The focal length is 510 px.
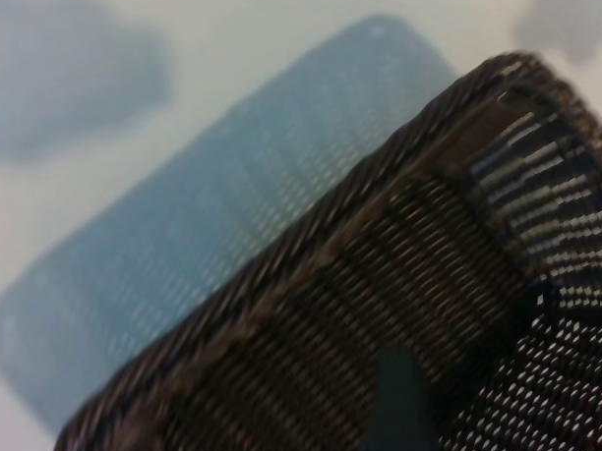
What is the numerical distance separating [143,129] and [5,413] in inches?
4.40

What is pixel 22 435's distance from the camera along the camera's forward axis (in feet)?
0.60

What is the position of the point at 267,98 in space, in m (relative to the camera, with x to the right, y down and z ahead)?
(-0.014, -0.054, 0.216)

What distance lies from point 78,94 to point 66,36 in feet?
0.07

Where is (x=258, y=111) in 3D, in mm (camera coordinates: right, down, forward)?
(-18, -48, 215)

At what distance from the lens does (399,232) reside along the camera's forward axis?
21.7cm

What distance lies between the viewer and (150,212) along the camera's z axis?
199mm

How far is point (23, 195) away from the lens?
0.18 m

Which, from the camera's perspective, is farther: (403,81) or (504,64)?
(403,81)

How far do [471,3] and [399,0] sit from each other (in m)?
0.04

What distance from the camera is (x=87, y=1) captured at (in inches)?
7.48

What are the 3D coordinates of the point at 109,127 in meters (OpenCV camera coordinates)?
(-0.072, -0.037, 0.193)

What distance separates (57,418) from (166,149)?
4.16 inches

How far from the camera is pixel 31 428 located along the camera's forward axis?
0.609 ft

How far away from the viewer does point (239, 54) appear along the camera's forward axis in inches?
8.33

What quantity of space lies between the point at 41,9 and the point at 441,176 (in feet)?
0.56

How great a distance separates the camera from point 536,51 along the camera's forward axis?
0.886ft

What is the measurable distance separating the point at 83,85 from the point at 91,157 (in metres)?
0.03

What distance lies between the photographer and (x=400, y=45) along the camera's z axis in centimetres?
24.0
